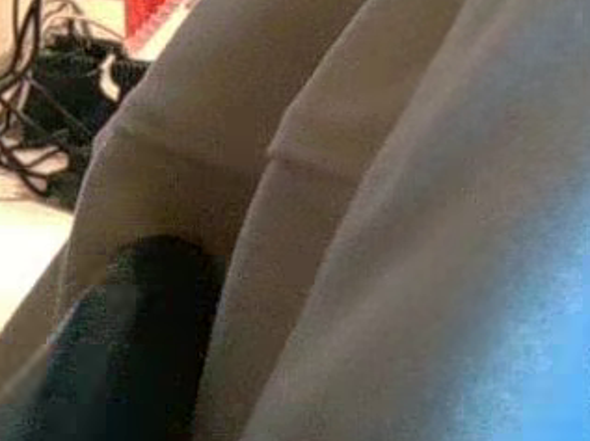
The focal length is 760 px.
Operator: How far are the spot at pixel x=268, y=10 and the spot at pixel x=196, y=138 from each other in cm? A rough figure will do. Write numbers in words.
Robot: two centimetres
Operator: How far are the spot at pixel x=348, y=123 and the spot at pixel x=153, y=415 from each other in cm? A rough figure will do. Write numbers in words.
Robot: three centimetres
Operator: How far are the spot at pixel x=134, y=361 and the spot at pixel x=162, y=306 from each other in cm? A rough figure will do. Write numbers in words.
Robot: one centimetre
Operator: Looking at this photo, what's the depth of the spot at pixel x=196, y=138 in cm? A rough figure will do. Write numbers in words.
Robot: nine centimetres
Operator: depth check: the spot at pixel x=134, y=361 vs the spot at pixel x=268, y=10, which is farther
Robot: the spot at pixel x=268, y=10
